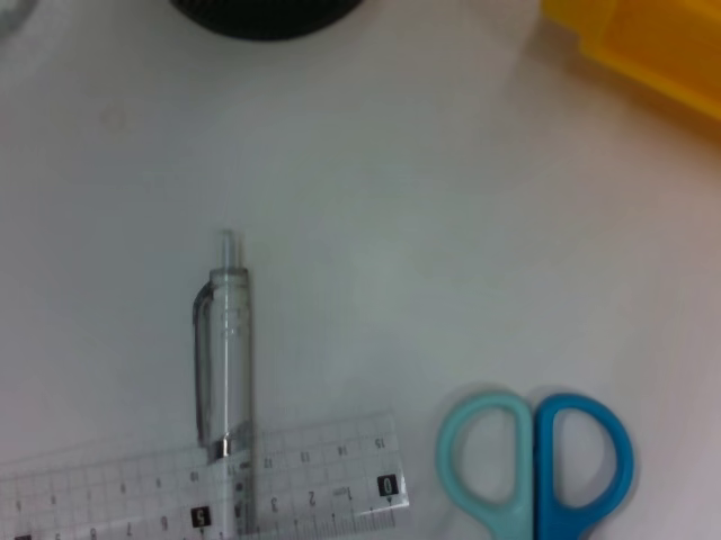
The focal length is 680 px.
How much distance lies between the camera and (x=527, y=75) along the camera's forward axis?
8.07 inches

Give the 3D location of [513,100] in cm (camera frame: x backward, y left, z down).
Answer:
(-20.4, -4.3, -5.1)

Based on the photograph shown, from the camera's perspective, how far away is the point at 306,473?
0.624 feet

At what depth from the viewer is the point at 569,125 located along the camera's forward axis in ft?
0.665

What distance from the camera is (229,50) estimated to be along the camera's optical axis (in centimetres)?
20.8

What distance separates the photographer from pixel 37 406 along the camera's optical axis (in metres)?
0.195

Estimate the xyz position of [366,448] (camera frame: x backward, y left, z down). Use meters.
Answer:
(-0.191, 0.000, 0.050)

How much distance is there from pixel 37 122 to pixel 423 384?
0.453ft

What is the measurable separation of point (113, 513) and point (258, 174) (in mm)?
103

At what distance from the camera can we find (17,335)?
19.8cm

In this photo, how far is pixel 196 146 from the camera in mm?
204

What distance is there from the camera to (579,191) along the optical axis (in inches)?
7.88

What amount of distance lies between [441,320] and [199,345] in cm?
6.9

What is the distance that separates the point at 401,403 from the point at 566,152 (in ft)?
0.288

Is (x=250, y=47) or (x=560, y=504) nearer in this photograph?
(x=560, y=504)

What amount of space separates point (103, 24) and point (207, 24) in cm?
3.3

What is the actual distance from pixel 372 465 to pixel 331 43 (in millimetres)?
125

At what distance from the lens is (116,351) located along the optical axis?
19.6cm

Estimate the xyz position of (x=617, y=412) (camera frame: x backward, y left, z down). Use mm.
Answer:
(-192, -70, 39)
